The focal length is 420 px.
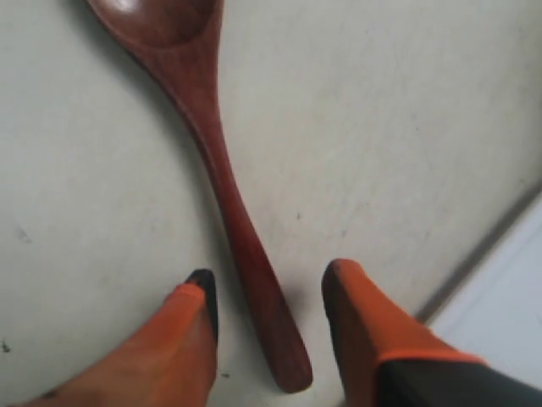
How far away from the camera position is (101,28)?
123 mm

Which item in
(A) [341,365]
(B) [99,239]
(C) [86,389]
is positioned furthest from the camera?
(B) [99,239]

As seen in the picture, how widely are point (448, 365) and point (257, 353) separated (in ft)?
0.32

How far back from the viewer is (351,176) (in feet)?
0.48

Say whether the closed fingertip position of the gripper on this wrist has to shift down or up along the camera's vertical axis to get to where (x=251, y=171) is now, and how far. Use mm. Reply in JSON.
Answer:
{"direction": "up", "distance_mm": 38}

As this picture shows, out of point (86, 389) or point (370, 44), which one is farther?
point (370, 44)

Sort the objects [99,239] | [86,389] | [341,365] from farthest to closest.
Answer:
1. [99,239]
2. [341,365]
3. [86,389]

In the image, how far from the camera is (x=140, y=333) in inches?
3.28

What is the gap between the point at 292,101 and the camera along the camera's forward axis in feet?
0.45

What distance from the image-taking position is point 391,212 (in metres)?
0.15

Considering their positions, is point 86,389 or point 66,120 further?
point 66,120

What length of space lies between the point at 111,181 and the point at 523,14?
0.15m

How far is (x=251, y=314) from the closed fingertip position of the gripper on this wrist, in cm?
2.5

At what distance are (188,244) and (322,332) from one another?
61 millimetres

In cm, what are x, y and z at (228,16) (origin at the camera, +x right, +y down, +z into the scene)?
(-1.3, -5.2, 12.9)

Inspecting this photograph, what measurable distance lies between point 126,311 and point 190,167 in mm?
53

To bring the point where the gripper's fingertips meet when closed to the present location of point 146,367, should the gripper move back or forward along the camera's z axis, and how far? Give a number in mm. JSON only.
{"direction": "back", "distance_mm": 49}

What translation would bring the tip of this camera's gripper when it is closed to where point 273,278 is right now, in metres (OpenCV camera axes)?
(0.000, -0.003, 0.019)

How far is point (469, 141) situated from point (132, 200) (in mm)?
119

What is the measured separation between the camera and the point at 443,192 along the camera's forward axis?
154 mm

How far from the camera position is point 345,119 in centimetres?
14.2

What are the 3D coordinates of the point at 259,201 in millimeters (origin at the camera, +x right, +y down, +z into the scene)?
(-3, 5, 142)

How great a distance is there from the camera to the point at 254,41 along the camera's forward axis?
0.432ft

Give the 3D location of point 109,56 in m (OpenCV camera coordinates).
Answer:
(-0.048, -0.038, 0.125)

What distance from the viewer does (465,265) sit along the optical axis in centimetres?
16.1
